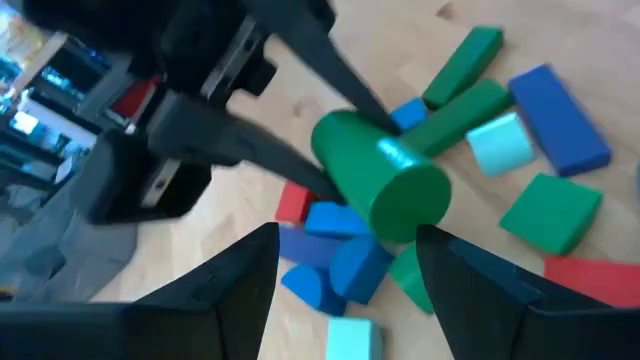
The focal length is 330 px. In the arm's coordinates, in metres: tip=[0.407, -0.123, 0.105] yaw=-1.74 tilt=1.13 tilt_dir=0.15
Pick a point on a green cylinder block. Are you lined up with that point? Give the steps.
Green cylinder block: pixel (394, 185)
Where the gripper would land if it went straight down: (448, 318)
Error right in the picture ~ 0.021 m, after correcting for the viewing angle (in raw pixels, the point is left of the landing spot)
Error up in the picture ~ 0.006 m
Picture right, in the arm's axes = (cos(yaw), sin(yaw)) = (cos(-1.74), sin(-1.74)) = (-0.168, -0.986)
Picture up, in the arm's axes = (-sin(yaw), cos(yaw)) = (0.986, -0.168)
Move = error right * picture right + error up * picture up = 0.021 * (-0.168, -0.986) + 0.006 * (0.986, -0.168) = (0.002, -0.022) m
Target = tip + move = (0.407, -0.123) + (0.002, -0.022) = (0.409, -0.145) m
Distance to move = sqrt(0.002**2 + (-0.022)**2) = 0.022 m
Lined up (within 0.02 m)? 0.022 >= 0.02, so no
